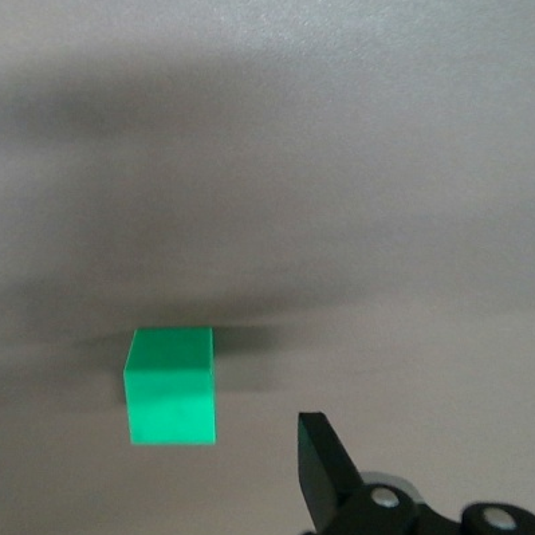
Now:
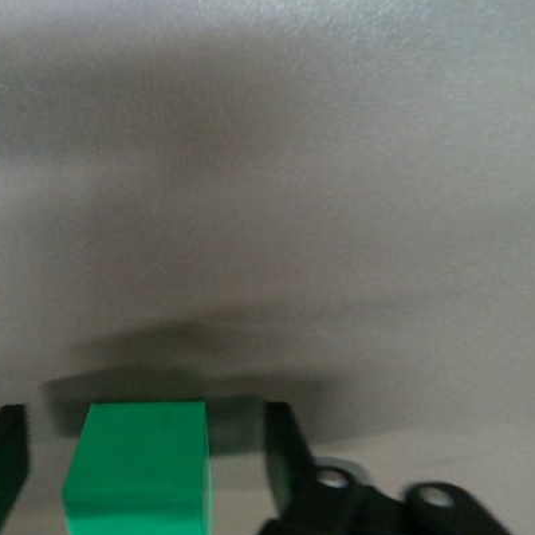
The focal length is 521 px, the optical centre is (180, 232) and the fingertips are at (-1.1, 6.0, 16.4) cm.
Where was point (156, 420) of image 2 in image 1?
[178, 335]
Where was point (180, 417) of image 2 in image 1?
[196, 336]
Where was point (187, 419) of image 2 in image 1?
[201, 336]
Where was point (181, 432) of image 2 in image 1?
[198, 343]
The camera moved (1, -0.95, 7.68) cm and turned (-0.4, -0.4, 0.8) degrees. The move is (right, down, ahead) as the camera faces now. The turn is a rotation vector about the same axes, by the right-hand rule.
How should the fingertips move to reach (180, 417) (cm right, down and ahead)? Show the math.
In image 1: (196, 336)
Lens distortion: small
Corrected for the turn = (196, 336) rotated by (0.4, 0.4, -0.8) degrees = (201, 332)
Parallax in y = 332 − 417 = -85 px
Pixels from centre = 332 − 232 = 100 px
Depth = (focal length × move down − pixels from centre × move ahead) / parallax = (521 × (-0.95) − 100 × 7.68) / (-85) = (-494.95 − 768) / (-85) = -1262.95 / (-85) = 14.9 cm
Right of the camera = (x − centre x) × depth / focal length = (180 − 180) × 14.9 / 521 = 0.0 cm
Down from the camera = (y − centre y) × depth / focal length = (417 − 232) × 14.9 / 521 = 5.3 cm
Offset = (right, down, depth) − fingertips = (0.0, 5.3, 14.9) − (-1.1, 6.0, 16.4) = (1.1, -0.7, -1.5) cm
If I closed now, would that point be between the fingertips? yes
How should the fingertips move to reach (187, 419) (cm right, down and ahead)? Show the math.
In image 1: (201, 336)
Lens distortion: small
Corrected for the turn = (201, 336) rotated by (0.4, 0.4, -0.8) degrees = (206, 332)
Parallax in y = 332 − 419 = -87 px
Pixels from centre = 332 − 232 = 100 px
Depth = (focal length × move down − pixels from centre × move ahead) / parallax = (521 × (-0.95) − 100 × 7.68) / (-87) = (-494.95 − 768) / (-87) = -1262.95 / (-87) = 14.5 cm
Right of the camera = (x − centre x) × depth / focal length = (187 − 180) × 14.5 / 521 = 0.2 cm
Down from the camera = (y − centre y) × depth / focal length = (419 − 232) × 14.5 / 521 = 5.2 cm
Offset = (right, down, depth) − fingertips = (0.2, 5.2, 14.5) − (-1.1, 6.0, 16.4) = (1.3, -0.8, -1.9) cm
If I closed now, would that point be between the fingertips? yes
